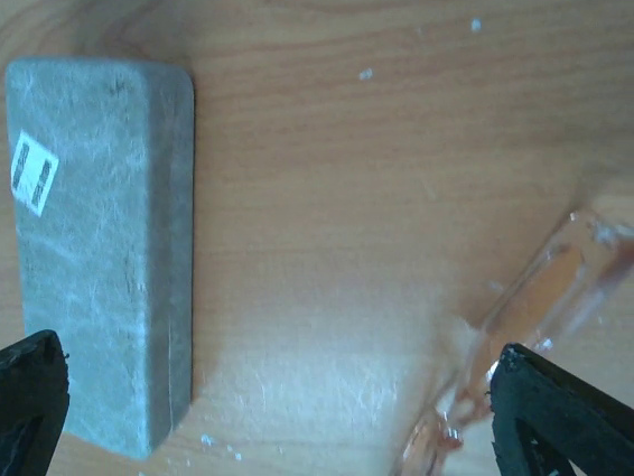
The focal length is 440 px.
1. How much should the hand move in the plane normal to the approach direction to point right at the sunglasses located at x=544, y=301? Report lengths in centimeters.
Right 8.6 centimeters, down 2.0 centimeters.
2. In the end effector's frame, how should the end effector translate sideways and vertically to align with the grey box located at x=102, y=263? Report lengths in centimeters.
Left 6.7 centimeters, down 2.1 centimeters.
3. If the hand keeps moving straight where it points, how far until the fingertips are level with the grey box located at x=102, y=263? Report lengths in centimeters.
Around 6.3 centimeters.
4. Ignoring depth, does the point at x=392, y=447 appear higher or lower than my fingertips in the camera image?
Lower.
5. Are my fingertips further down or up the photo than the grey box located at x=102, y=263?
Down.
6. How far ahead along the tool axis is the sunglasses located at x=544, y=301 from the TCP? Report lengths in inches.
Around 1.7 inches.
